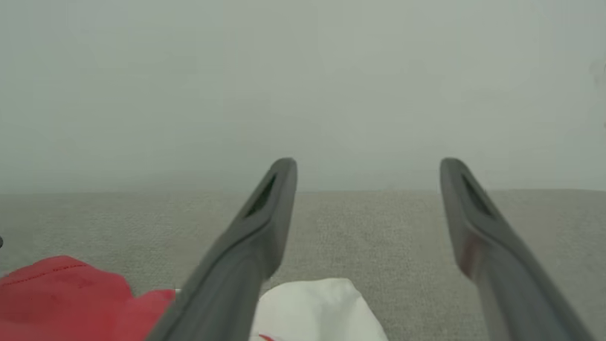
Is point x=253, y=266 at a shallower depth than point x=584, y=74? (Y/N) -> Y.
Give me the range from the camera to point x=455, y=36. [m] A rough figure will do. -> Approximately 0.48 meters.
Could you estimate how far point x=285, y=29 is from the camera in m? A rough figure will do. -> About 0.51 meters from the camera.
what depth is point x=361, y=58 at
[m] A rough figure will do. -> Approximately 0.51 meters.
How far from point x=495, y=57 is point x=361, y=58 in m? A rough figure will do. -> They're about 0.20 meters apart.
